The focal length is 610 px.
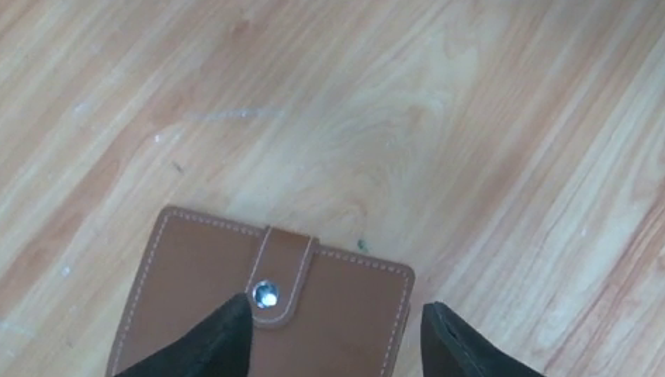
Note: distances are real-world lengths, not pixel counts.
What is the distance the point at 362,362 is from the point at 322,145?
9.5 centimetres

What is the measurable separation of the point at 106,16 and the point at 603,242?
244 millimetres

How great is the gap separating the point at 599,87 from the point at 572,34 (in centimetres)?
2.7

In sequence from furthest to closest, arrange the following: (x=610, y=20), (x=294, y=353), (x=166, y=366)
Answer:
(x=610, y=20), (x=294, y=353), (x=166, y=366)

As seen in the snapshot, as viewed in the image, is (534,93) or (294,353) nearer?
(294,353)

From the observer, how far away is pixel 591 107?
258 millimetres

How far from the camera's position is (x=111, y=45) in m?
0.288

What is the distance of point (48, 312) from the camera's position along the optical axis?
25.2cm

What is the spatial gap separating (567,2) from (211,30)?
161 mm

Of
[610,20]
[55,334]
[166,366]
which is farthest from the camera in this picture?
[610,20]

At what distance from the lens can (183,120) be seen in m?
0.273

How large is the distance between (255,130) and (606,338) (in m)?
0.167

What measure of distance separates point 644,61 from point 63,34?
26.3 cm

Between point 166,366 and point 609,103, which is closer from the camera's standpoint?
point 166,366

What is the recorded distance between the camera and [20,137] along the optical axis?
0.278 meters

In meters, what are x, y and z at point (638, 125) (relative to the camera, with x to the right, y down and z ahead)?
(0.128, -0.026, 0.254)

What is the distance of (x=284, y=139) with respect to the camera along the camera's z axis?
0.266 meters

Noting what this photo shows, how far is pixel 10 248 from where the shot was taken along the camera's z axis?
0.262m

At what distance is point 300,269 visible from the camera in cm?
22.7

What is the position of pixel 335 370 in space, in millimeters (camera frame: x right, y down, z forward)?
(1, 66, 216)

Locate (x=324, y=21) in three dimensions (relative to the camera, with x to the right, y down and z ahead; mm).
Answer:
(-4, -75, 282)

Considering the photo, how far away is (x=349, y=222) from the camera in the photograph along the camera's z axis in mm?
252

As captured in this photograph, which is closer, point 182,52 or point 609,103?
point 609,103
